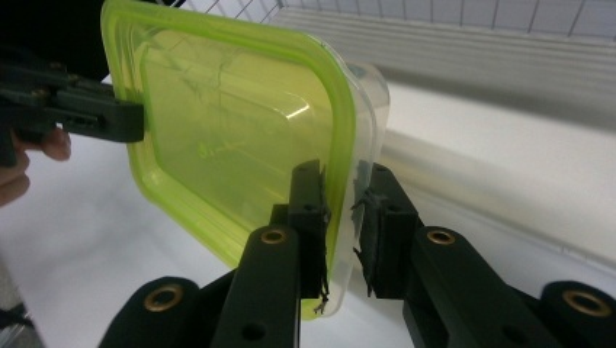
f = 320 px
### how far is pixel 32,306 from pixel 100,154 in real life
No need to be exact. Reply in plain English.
That's roughly 169 mm.

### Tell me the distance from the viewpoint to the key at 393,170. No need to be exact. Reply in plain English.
This image doesn't seem to have a key in it.

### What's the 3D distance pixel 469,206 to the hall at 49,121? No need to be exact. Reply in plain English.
I can't spot any hall.

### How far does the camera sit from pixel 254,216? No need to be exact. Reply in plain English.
Pixel 254,216 sits about 171 mm away.

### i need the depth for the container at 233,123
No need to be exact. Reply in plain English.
Close to 160 mm.

